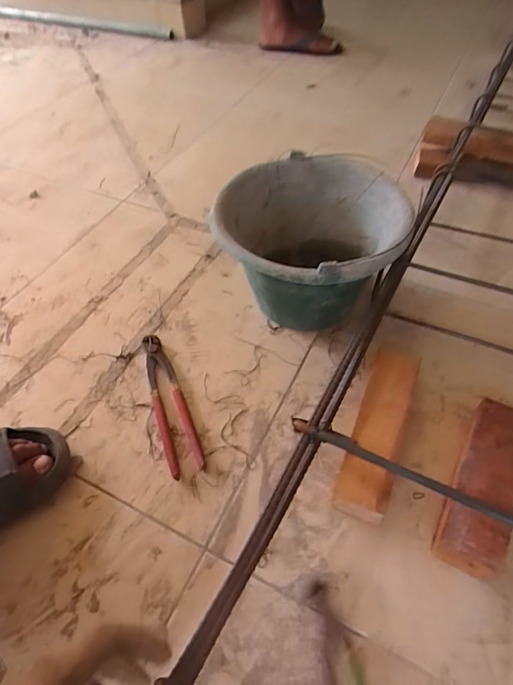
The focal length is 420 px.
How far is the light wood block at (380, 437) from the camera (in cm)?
53.3
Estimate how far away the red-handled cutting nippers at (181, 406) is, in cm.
57.4
